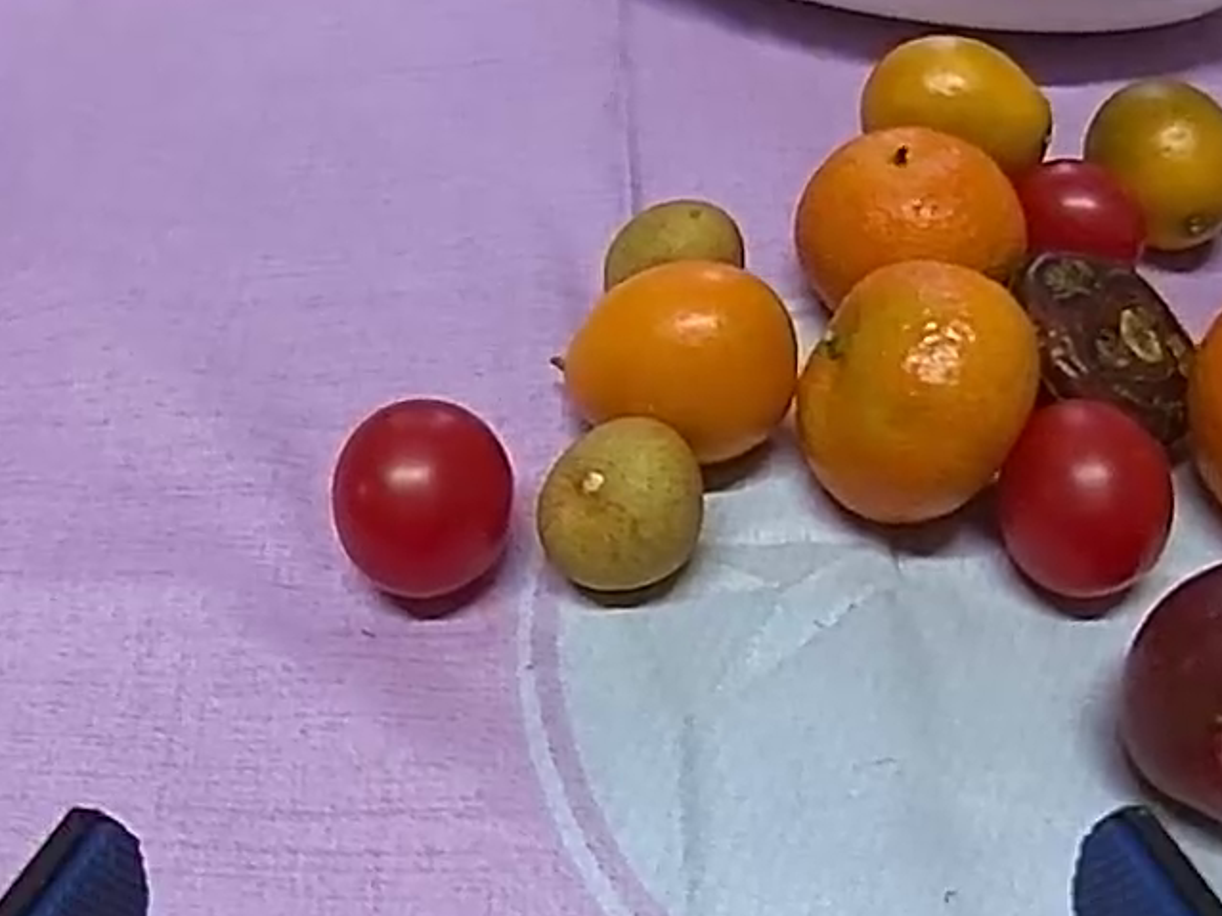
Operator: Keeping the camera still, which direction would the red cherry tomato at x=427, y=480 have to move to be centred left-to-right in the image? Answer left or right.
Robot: Right.
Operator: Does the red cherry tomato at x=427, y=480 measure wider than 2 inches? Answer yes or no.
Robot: No.
